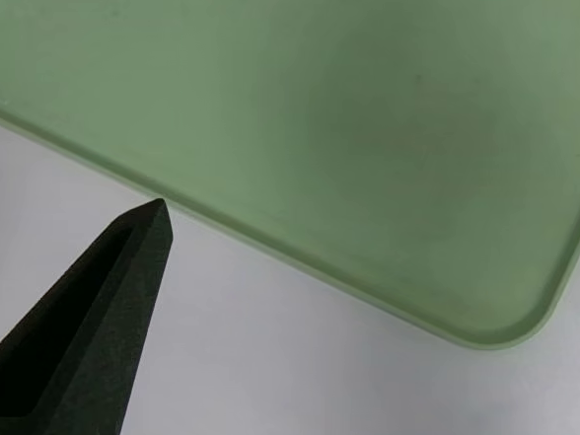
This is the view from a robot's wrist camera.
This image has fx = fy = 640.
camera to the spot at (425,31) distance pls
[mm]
334 mm.
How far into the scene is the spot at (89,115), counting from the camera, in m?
0.387 m.
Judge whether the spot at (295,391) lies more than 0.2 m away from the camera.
Yes.
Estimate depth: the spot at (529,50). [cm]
31.6 cm.
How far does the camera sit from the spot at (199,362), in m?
0.352 m.
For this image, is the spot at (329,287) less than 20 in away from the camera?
Yes.
